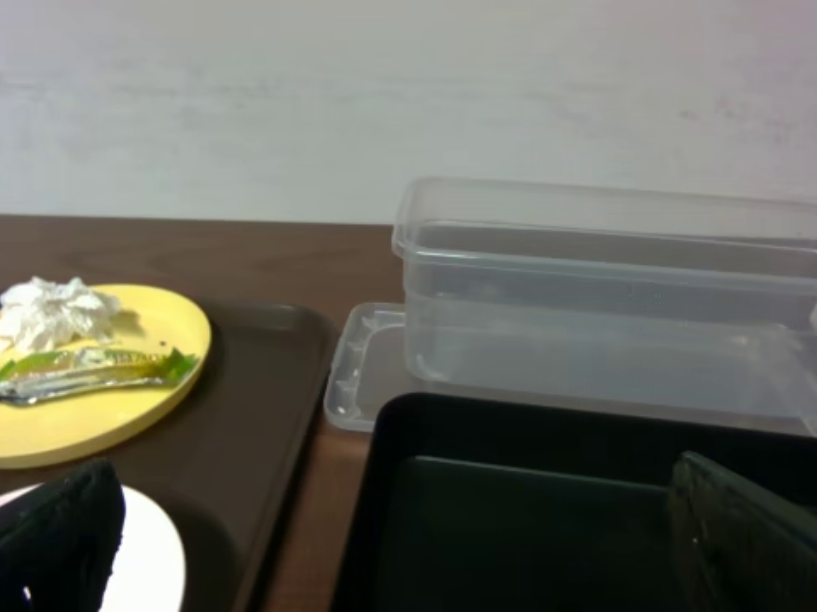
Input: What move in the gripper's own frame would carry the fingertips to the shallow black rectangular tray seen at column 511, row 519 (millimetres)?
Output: 65 millimeters right, 149 millimeters down, 141 millimeters forward
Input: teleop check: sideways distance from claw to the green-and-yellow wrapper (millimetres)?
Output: 215 millimeters left
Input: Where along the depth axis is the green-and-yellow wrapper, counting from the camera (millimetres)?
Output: approximately 355 millimeters
